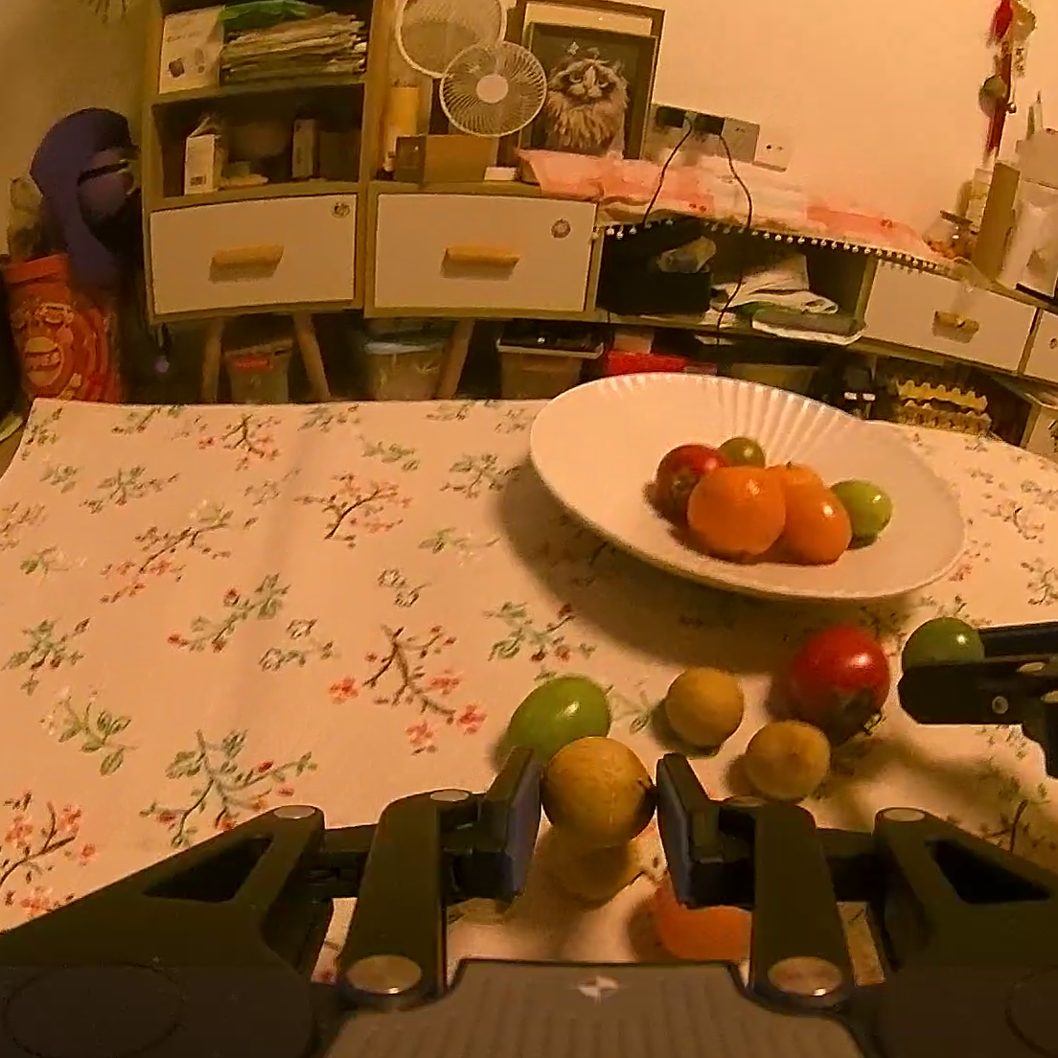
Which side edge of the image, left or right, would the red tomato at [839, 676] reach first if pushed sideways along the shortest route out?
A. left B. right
B. right
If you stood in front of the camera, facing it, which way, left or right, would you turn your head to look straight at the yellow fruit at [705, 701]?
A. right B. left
B. left
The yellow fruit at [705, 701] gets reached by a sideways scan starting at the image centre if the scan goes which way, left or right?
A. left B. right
B. right
